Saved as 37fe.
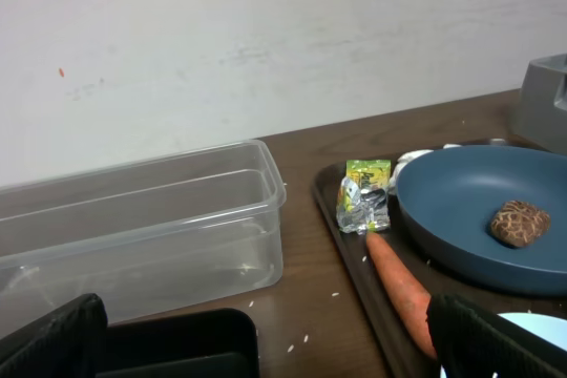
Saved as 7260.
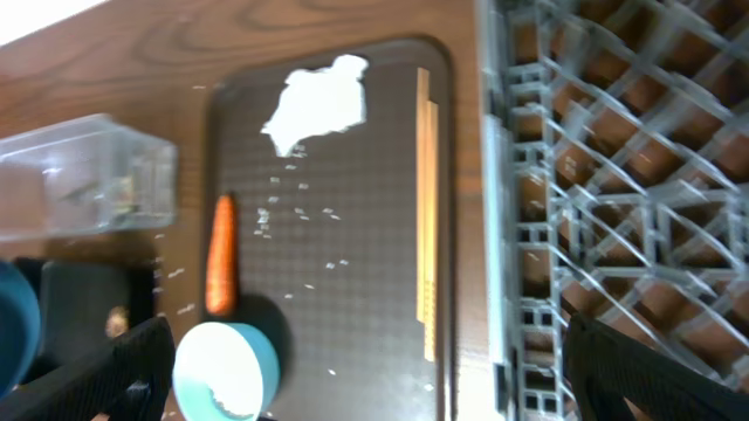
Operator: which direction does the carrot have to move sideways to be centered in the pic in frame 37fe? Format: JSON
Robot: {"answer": "left"}
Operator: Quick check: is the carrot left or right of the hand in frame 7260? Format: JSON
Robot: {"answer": "left"}
